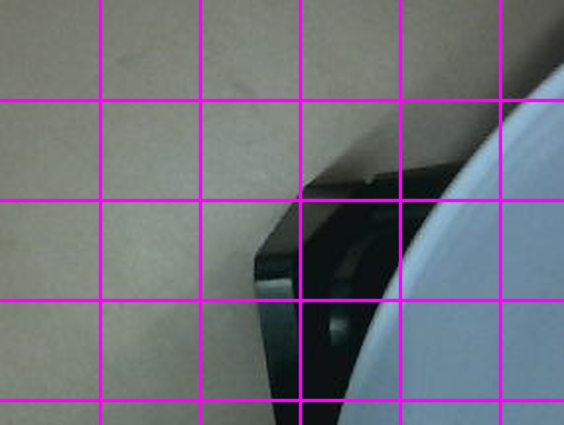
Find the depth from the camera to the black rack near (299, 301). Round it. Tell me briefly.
Somewhere near 16 cm.
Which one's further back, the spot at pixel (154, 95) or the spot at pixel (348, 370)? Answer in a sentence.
The more distant is the spot at pixel (154, 95).
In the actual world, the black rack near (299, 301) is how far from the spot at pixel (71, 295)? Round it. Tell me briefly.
approx 11 cm
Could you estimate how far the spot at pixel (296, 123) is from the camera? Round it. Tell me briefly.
23 cm from the camera.
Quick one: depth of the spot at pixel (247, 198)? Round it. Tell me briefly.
Roughly 24 cm from the viewpoint.
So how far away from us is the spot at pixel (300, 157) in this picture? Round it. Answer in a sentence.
The camera is 23 cm from the spot at pixel (300, 157).
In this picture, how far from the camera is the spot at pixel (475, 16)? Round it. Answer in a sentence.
That's 22 cm.
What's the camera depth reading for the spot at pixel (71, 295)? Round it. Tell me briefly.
Approximately 25 cm.
